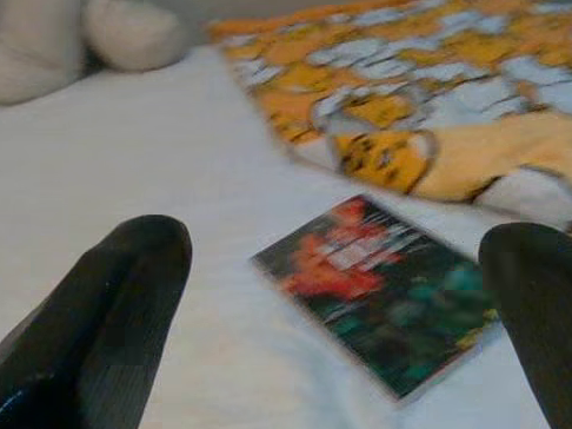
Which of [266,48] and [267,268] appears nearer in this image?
[267,268]

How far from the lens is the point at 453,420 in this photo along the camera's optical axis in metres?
0.296

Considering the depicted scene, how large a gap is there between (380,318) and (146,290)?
1.003 ft

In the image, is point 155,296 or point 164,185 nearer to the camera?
point 155,296

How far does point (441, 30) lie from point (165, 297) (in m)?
1.018

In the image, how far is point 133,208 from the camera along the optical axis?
568 millimetres

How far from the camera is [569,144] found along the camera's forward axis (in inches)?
17.68

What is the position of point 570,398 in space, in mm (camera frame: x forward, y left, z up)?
(74, -45, -29)

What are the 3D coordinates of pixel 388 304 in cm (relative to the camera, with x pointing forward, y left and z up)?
(37.2, -8.1, -7.1)

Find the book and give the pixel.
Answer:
(384,290)

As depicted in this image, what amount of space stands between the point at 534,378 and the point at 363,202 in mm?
408

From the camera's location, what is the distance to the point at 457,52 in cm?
83.6

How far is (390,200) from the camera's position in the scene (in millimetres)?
500

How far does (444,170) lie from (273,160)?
8.65 inches

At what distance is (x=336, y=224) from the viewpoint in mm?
470

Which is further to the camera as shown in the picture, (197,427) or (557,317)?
(197,427)

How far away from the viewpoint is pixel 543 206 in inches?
16.36

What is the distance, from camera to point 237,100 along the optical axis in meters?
0.806
